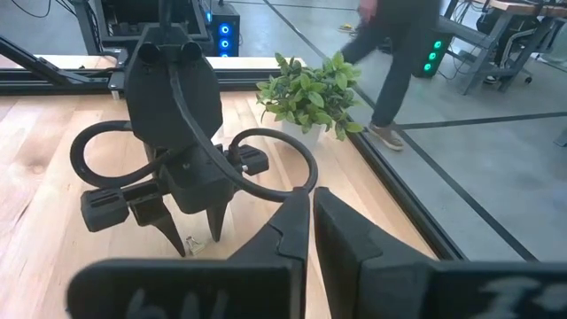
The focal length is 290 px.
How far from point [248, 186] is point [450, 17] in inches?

About 166.4 in.

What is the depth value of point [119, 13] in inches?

About 8.7 in.

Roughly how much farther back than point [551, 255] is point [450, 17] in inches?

About 77.7 in.

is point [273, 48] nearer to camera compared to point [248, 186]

Nope.

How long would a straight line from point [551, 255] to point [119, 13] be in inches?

About 81.1 in.

